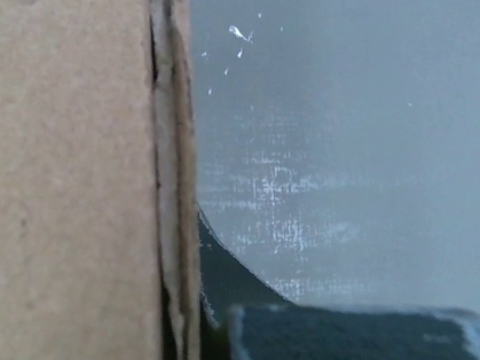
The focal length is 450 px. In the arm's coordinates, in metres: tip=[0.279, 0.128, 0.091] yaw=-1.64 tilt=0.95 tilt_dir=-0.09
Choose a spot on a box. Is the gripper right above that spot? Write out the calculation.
Box: pixel (10, 157)
Spot straight below the gripper: (176, 201)
Offset right in the image ≈ -0.023 m
Offset up in the image ≈ 0.012 m
Image right, in the arm's axes = (cos(yaw), sin(yaw)) = (cos(-1.64), sin(-1.64)) = (-0.069, -0.998)
Image up, in the arm's axes = (-sin(yaw), cos(yaw)) = (0.998, -0.069)
Move = offset right * image right + offset up * image up = -0.023 * (-0.069, -0.998) + 0.012 * (0.998, -0.069) = (0.014, 0.022) m
New position = tip + move = (0.279, 0.128) + (0.014, 0.022) = (0.293, 0.150) m
Distance to move = sqrt(0.014^2 + 0.022^2) = 0.026 m
Lined up (within 0.02 m)? 0.026 >= 0.02, so no
